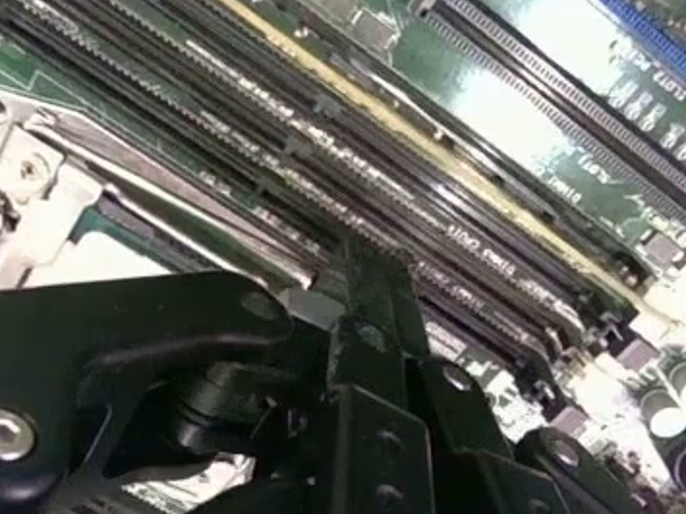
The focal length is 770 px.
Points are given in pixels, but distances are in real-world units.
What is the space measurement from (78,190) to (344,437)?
9.7cm

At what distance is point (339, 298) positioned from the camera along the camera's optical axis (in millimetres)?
141

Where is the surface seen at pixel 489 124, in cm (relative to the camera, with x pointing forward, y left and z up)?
(15.9, -3.0, 2.6)

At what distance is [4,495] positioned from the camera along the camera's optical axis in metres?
0.06

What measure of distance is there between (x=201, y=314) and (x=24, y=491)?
1.73 inches

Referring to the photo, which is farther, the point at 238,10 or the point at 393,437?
the point at 238,10

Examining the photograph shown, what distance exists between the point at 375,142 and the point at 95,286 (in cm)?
7.7

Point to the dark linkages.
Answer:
[364,505]

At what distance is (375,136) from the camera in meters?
0.16

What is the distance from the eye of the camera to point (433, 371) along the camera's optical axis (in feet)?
0.42

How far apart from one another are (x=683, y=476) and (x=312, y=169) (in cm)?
11.5

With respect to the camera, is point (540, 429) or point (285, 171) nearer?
point (540, 429)

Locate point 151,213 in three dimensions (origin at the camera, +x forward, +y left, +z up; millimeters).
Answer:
(163, 41, 9)

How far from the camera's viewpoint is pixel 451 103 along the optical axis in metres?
0.16

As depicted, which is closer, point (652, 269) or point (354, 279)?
point (354, 279)

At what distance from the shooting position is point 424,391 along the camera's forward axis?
120 millimetres

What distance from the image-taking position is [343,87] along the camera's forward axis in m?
0.15

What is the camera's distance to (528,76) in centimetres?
14.6
